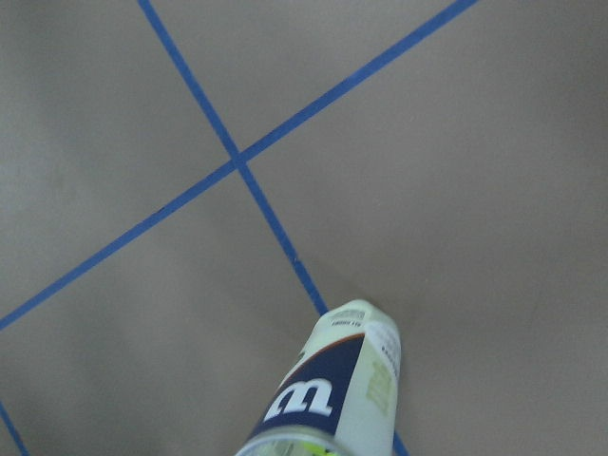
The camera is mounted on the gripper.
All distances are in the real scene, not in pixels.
* **measured distance pixel <53, 218> to pixel <434, 211>:** 379 millimeters
* **measured distance pixel <582, 140> to pixel <132, 415>:** 489 millimeters
* **measured distance pixel <440, 427> to pixel <28, 34>:** 542 millimeters
* **pixel <53, 218> rearward offset from pixel <434, 211>:** 91 millimeters
